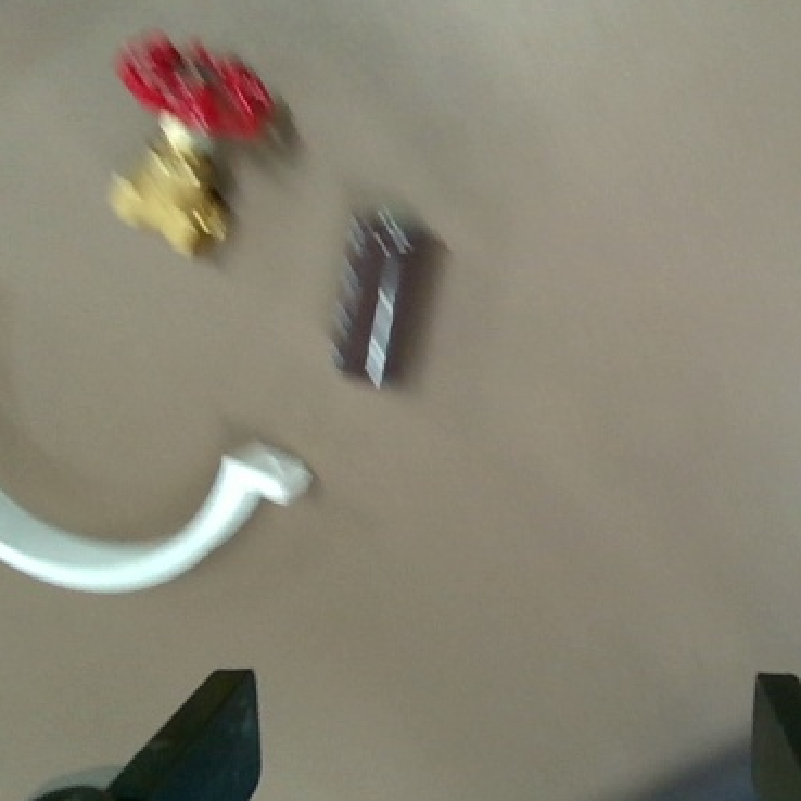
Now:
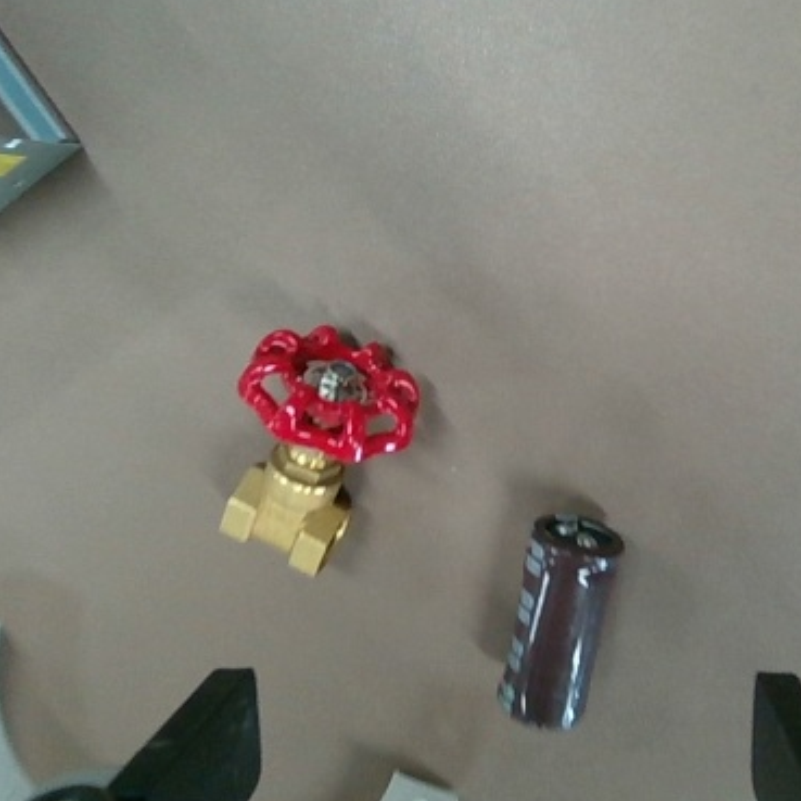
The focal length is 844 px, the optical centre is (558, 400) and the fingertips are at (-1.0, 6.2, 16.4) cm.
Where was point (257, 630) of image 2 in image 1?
[148, 317]
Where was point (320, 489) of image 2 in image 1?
[195, 182]
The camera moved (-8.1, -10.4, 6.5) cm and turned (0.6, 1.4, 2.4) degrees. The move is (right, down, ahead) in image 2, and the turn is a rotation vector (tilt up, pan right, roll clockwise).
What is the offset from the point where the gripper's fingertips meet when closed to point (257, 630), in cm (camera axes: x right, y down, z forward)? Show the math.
Match in image 1: (148, 317)
Lens distortion: small
Without the rotation = (148, 317) rotated by (-0.6, -1.4, -2.4) degrees = (120, 343)
Shift in y = 343 − 630 = -287 px
Pixels from centre = 343 − 400 = -57 px
Depth = (focal length × move down − pixels from centre × move ahead) ÷ shift = (844 × (-10.4) − (-57) × 6.5) ÷ (-287) = (-8777.6 − (-370.5)) ÷ (-287) = -8407.1 ÷ (-287) = 29.3 cm
Right of the camera = (x − centre x) × depth ÷ focal length = (257 − 558) × 29.3 ÷ 844 = -10.4 cm
Down from the camera = (y − centre y) × depth ÷ focal length = (630 − 400) × 29.3 ÷ 844 = 8.0 cm
Offset = (right, down, depth) − fingertips = (-10.4, 8.0, 29.3) − (-1.0, 6.2, 16.4) = (-9.4, 1.8, 12.9) cm
Between the fingers? no
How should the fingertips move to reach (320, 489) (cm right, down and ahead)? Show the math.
Match in image 1: (195, 182)
Lens distortion: small
Without the rotation = (195, 182) rotated by (-0.6, -1.4, -2.4) degrees = (163, 205)
Shift in y = 205 − 489 = -284 px
Pixels from centre = 205 − 400 = -195 px
Depth = (focal length × move down − pixels from centre × move ahead) ÷ shift = (844 × (-10.4) − (-195) × 6.5) ÷ (-284) = (-8777.6 − (-1267.5)) ÷ (-284) = -7510.1 ÷ (-284) = 26.4 cm
Right of the camera = (x − centre x) × depth ÷ focal length = (320 − 558) × 26.4 ÷ 844 = -7.4 cm
Down from the camera = (y − centre y) × depth ÷ focal length = (489 − 400) × 26.4 ÷ 844 = 2.8 cm
Offset = (right, down, depth) − fingertips = (-7.4, 2.8, 26.4) − (-1.0, 6.2, 16.4) = (-6.4, -3.4, 10.0) cm
Between the fingers? no
